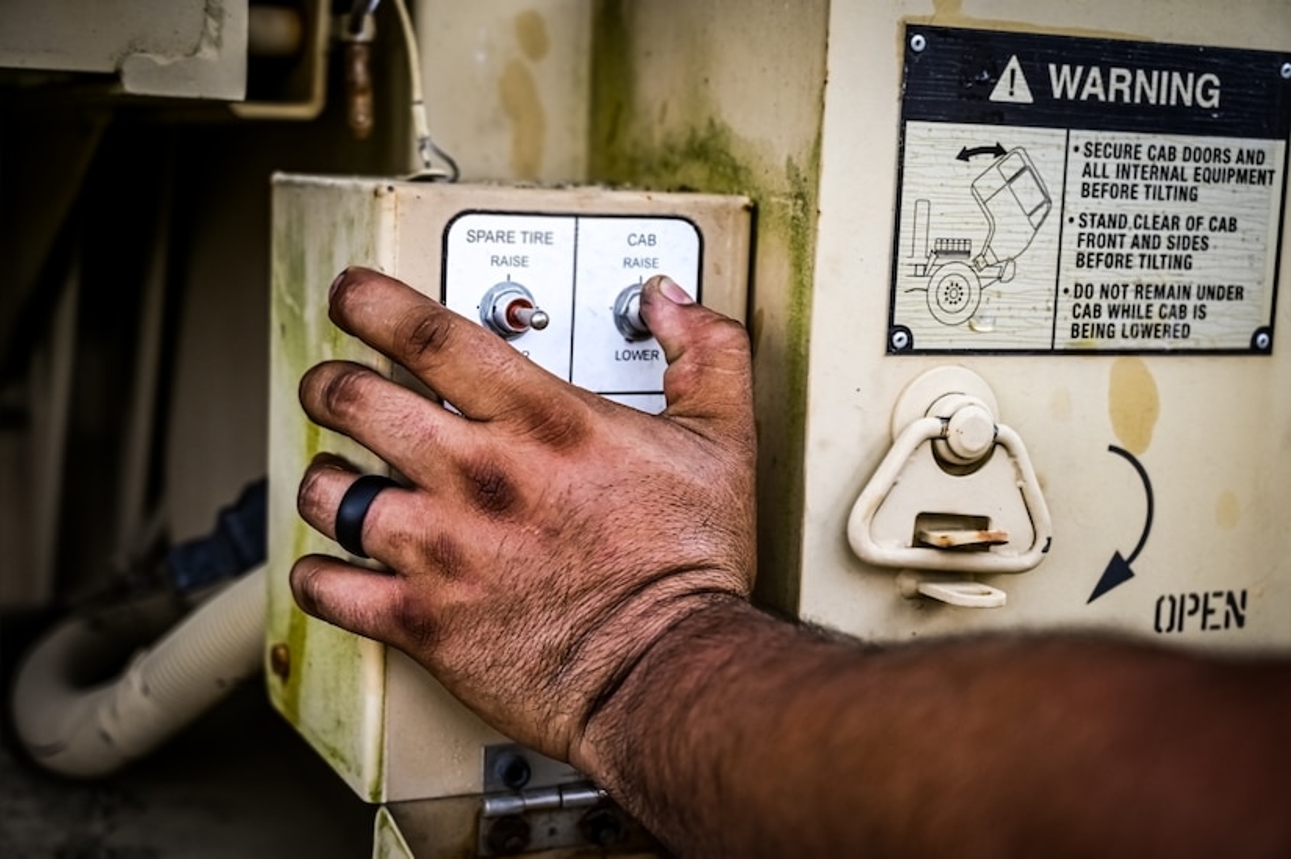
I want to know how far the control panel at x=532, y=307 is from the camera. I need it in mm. 860 millimetres
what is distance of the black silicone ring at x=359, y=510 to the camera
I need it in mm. 827 millimetres
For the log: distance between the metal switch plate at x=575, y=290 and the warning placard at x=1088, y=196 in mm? 195 millimetres
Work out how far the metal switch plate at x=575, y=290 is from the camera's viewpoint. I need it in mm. 876 millimetres
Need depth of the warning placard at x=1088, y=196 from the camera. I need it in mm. 896 millimetres
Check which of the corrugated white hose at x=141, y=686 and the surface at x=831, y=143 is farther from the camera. The corrugated white hose at x=141, y=686
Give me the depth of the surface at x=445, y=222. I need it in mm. 856 millimetres
